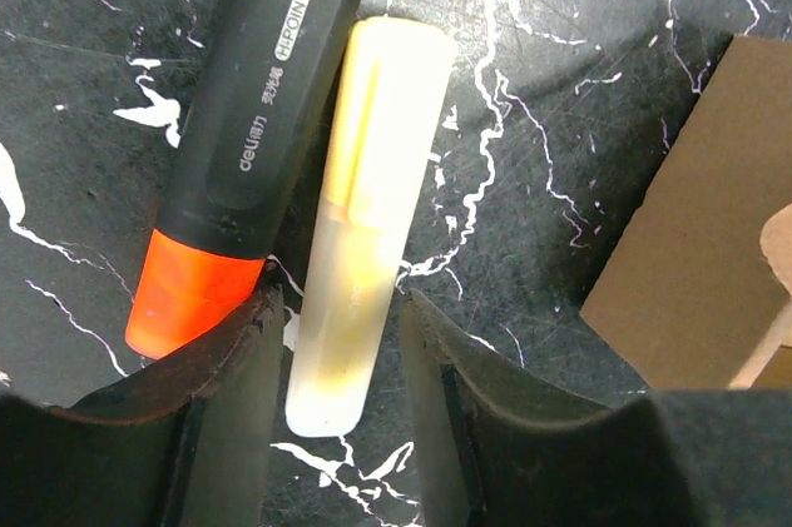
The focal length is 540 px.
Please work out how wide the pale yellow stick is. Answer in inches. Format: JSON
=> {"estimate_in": 0.9}
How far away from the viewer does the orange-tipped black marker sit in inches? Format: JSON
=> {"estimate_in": 4.4}
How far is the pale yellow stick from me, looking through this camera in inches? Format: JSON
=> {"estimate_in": 4.9}
